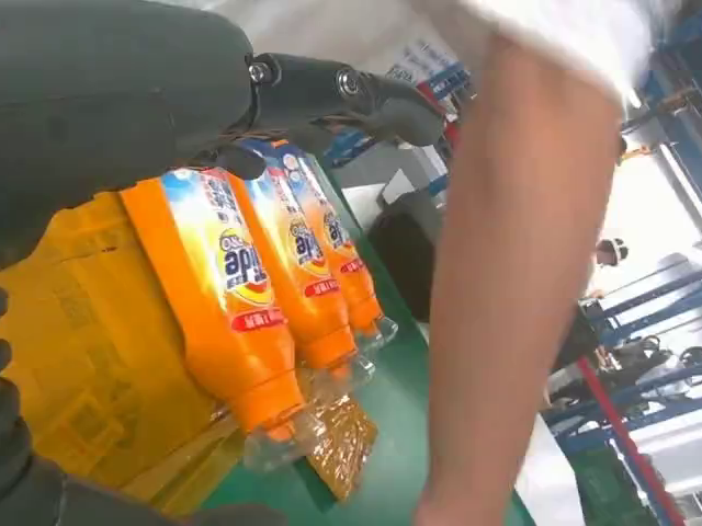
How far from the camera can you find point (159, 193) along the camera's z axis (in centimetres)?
34.9

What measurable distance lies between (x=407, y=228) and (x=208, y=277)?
0.570m

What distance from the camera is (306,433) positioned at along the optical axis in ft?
1.171

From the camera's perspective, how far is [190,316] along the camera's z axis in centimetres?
33.9

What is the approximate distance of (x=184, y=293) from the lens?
1.120ft

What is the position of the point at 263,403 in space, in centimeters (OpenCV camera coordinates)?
(-6.3, 10.2, 33.6)

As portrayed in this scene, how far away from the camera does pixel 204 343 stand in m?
0.335

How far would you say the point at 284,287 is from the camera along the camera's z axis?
429mm

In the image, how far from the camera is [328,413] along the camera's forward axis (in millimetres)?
478

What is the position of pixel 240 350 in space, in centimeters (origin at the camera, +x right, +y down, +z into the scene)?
(-7.9, 6.2, 33.4)

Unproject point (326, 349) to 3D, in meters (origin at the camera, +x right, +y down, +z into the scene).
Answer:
(-0.023, 0.080, 0.437)

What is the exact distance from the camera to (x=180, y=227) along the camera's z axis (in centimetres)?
34.4

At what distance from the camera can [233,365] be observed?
0.333m

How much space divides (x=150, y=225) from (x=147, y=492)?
0.186 m
